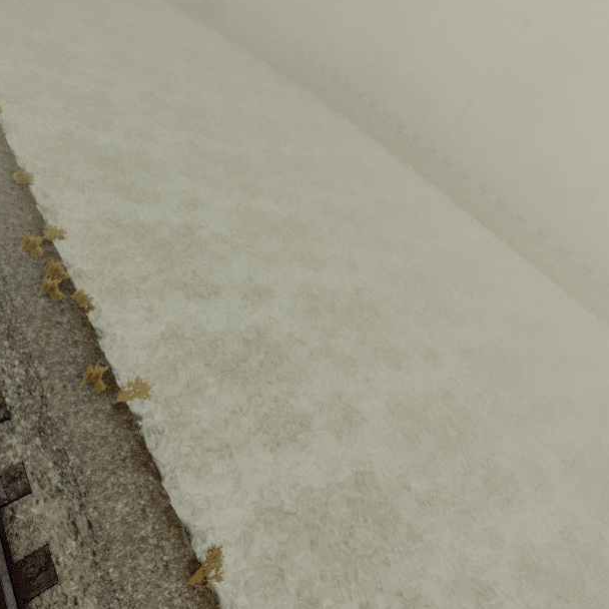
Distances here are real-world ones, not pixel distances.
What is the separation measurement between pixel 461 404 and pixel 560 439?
4613 millimetres

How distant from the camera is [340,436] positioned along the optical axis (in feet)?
31.2

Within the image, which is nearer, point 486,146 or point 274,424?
point 274,424

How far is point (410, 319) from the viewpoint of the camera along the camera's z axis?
560 inches

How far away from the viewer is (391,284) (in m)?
15.4

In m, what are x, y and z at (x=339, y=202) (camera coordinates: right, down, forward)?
(2.05, -6.00, 18.78)

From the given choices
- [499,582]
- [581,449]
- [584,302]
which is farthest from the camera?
[584,302]

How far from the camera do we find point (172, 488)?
6978 mm

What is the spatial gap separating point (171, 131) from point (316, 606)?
20.0 metres

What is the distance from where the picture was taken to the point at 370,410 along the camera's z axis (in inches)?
412

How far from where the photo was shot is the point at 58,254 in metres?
9.22

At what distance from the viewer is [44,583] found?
15.8ft

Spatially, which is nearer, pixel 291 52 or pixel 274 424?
pixel 274 424

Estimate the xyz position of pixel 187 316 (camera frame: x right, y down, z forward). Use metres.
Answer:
(-3.68, 0.36, 10.20)

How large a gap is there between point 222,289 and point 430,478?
29.5 feet

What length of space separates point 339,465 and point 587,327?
21093 millimetres

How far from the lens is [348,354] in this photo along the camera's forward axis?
11666 millimetres

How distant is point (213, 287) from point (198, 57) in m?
24.2

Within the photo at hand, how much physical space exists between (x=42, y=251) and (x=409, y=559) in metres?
12.1

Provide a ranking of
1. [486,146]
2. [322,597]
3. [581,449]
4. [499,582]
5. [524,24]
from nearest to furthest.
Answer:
[322,597] < [499,582] < [581,449] < [524,24] < [486,146]

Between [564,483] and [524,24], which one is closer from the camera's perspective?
[564,483]

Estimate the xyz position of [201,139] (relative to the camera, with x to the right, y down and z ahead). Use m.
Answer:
(-5.67, -9.11, 17.69)
